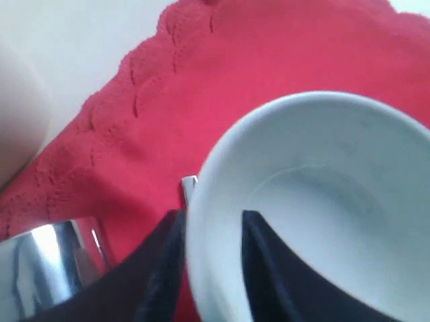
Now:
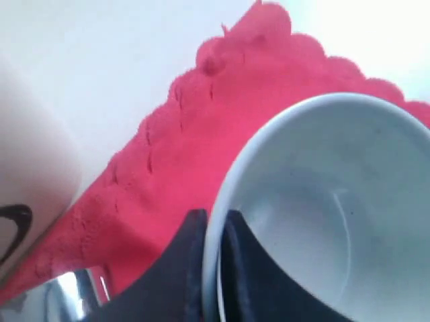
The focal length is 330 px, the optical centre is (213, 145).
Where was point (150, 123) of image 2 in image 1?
[135, 59]
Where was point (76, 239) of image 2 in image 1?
[42, 195]
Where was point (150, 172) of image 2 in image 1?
[136, 117]
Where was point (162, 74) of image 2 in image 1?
[151, 4]
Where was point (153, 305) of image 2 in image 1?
on the gripper
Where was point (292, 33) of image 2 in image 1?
out of view
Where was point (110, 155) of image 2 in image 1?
[85, 98]
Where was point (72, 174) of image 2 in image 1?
[38, 118]
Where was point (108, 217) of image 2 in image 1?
[82, 170]
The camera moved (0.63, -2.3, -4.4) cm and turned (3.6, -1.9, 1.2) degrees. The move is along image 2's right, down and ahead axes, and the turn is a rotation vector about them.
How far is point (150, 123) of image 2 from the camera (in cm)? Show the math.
In image 1: (135, 59)
Lens distortion: small
Without the rotation = (135, 59) rotated by (-3.6, 1.9, -1.2) degrees = (146, 83)
Parallax in y = 83 − 123 = -40 px
Pixels from centre = 83 − 145 = -62 px
Depth = (focal length × move down − pixels from centre × move ahead) / parallax = (330 × (-2.3) − (-62) × (-4.4)) / (-40) = (-759 − 272.8) / (-40) = -1031.8 / (-40) = 25.8 cm
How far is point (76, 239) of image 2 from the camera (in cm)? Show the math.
In image 1: (42, 195)
Lens distortion: small
Without the rotation = (42, 195) rotated by (-3.6, 1.9, -1.2) degrees = (55, 219)
Parallax in x = 55 − 76 = -21 px
Pixels from centre = 55 − 213 = -158 px
Depth = (focal length × move right − pixels from centre × move ahead) / parallax = (330 × 0.63 − (-158) × (-4.4)) / (-21) = (207.9 − 695.2) / (-21) = -487.3 / (-21) = 23.2 cm
